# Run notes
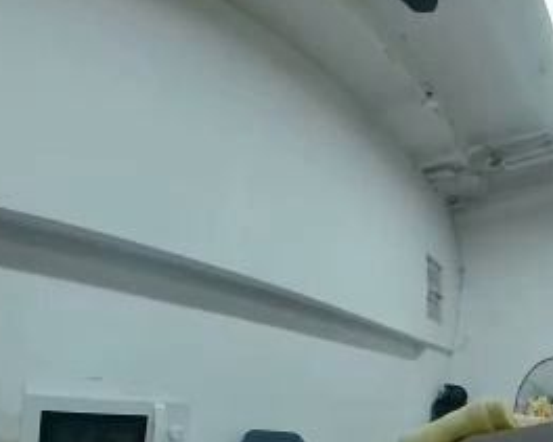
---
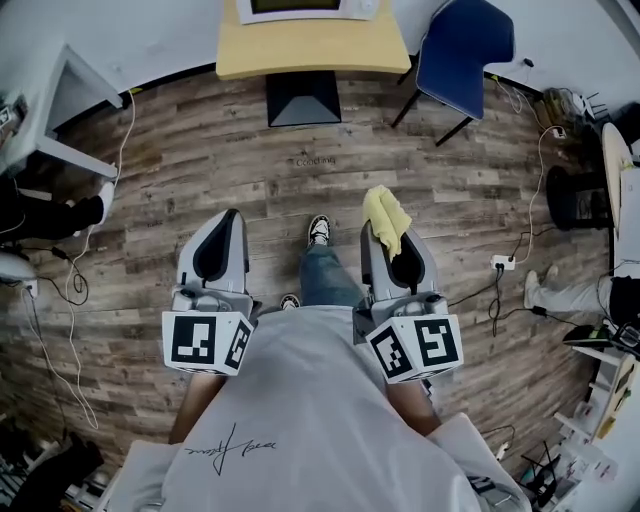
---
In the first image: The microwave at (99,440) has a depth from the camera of 0.54 meters.
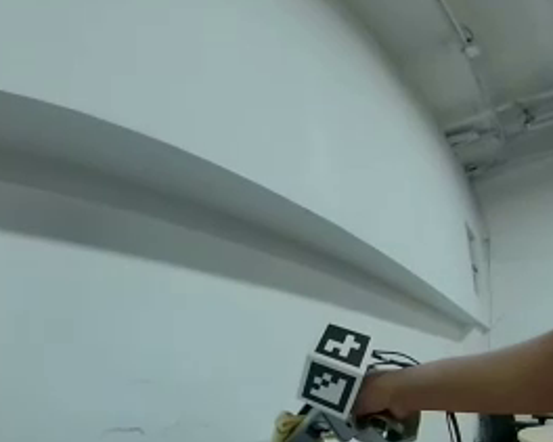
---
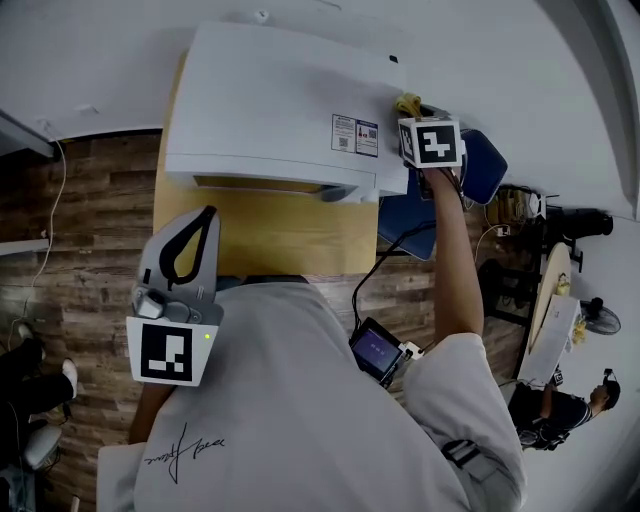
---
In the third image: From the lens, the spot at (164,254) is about 0.63 meters away.
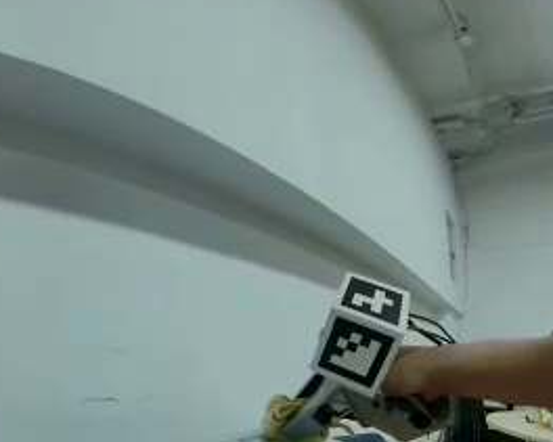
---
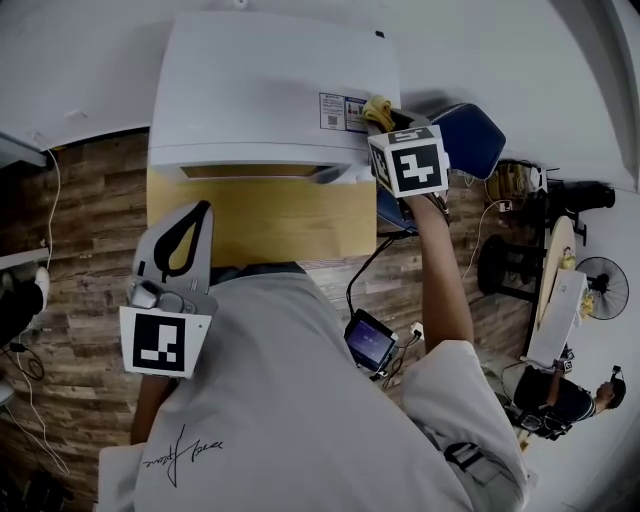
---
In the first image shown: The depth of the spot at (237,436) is 1.28 meters.
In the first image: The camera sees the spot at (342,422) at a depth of 1.88 meters.
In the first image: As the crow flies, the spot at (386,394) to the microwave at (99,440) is 2.40 meters.
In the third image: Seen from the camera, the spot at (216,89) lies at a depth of 0.69 meters.
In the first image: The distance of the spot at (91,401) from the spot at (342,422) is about 1.83 meters.
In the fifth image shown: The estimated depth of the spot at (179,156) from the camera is 0.67 meters.
